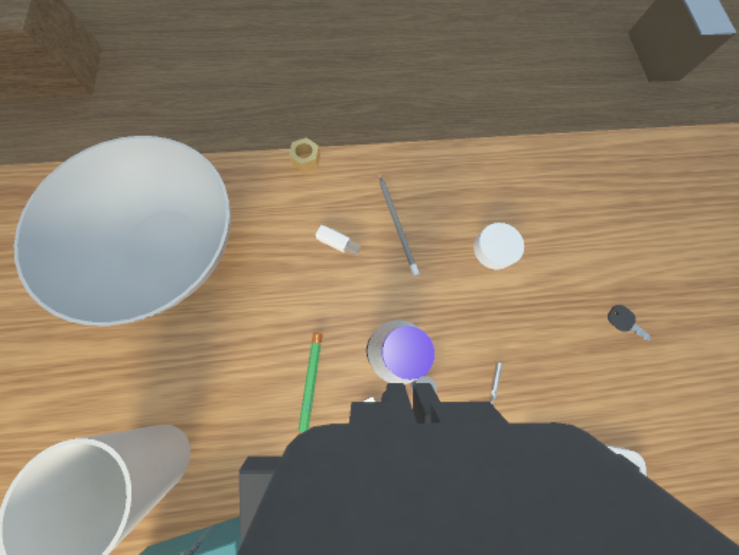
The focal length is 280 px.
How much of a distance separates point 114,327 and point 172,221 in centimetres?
12.5

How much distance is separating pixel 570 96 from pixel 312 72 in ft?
4.157

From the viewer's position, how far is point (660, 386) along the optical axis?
292 millimetres

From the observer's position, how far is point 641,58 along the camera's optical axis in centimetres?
141.9

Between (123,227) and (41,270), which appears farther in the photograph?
(123,227)

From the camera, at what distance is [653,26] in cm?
135.6

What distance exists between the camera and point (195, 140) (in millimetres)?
1234

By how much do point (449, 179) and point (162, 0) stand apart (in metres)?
2.064

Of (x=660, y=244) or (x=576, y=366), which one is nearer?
(x=576, y=366)

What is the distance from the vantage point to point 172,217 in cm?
31.8

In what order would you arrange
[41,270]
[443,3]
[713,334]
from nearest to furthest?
[41,270] → [713,334] → [443,3]

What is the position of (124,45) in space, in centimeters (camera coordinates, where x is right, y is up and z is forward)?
(-119.3, 113.0, 135.5)

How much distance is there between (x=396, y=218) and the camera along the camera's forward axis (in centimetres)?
32.3

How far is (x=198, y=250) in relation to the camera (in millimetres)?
309

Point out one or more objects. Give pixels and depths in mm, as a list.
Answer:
- bottle [400,351]: 160 mm
- pencil [311,382]: 273 mm
- cup [90,492]: 223 mm
- nut [305,149]: 343 mm
- plug [337,240]: 306 mm
- cap [498,246]: 306 mm

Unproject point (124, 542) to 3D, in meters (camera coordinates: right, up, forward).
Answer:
(-0.216, -0.234, 0.245)

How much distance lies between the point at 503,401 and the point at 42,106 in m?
2.087

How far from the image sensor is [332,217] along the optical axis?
32.8cm
